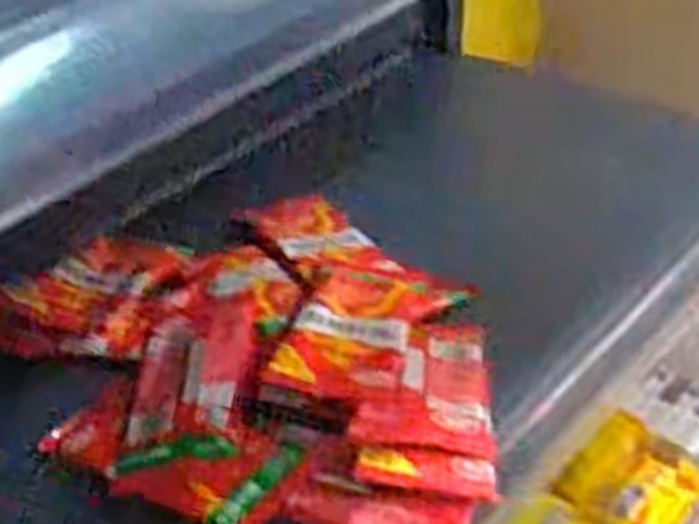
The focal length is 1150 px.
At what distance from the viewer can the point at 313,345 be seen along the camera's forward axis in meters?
0.68

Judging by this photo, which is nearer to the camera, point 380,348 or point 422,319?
point 380,348

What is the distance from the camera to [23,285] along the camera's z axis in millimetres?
770

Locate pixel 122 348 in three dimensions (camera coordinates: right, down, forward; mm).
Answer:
(-149, 56, 746)

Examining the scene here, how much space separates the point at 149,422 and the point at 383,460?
0.15 meters

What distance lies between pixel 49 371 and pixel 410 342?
227 mm

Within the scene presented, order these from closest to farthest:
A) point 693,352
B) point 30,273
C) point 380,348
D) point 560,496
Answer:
point 380,348
point 30,273
point 560,496
point 693,352

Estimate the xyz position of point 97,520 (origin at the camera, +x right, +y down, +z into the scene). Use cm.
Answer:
(-13.9, 14.2, 62.3)

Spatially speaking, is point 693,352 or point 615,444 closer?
point 615,444

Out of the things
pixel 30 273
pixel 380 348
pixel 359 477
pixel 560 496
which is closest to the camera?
pixel 359 477

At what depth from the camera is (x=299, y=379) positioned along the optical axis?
0.67 m

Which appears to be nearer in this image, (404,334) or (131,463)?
(131,463)

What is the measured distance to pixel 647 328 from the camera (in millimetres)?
1227

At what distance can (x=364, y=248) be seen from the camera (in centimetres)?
83.8

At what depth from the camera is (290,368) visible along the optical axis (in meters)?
0.68

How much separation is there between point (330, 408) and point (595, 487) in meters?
0.45

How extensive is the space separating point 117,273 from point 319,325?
7.69 inches

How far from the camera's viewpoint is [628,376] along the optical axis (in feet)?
3.78

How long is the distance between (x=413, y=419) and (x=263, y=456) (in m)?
0.09

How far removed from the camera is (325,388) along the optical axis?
2.181 ft

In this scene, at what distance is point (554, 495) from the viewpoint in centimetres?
103.3

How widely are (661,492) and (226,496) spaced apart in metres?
0.52

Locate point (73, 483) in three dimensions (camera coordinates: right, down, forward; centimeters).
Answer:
(-15.7, 12.6, 64.4)
